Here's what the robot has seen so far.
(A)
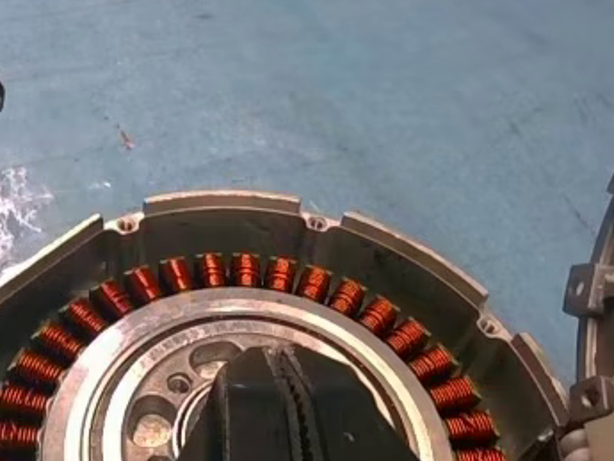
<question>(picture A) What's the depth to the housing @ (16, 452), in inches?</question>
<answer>roughly 3.8 inches</answer>
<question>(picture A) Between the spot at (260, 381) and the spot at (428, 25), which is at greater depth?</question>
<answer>the spot at (428, 25)</answer>
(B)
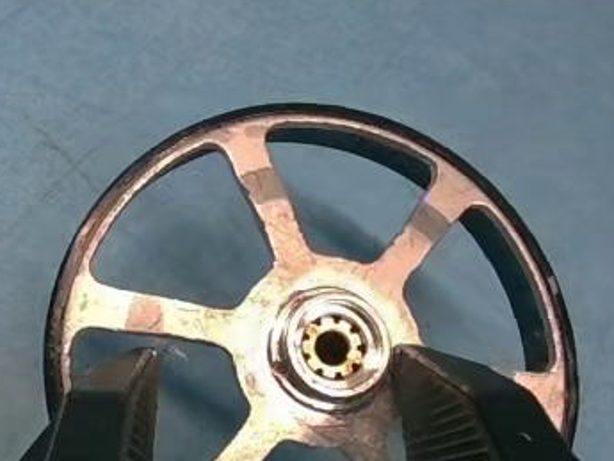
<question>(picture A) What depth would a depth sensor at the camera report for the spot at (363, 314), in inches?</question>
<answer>roughly 5.0 inches</answer>
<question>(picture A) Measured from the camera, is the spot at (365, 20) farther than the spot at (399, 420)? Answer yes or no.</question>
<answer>yes</answer>
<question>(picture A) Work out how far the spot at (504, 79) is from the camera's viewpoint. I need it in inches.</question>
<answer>roughly 9.6 inches</answer>
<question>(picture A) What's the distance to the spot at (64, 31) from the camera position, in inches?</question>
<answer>roughly 8.9 inches</answer>
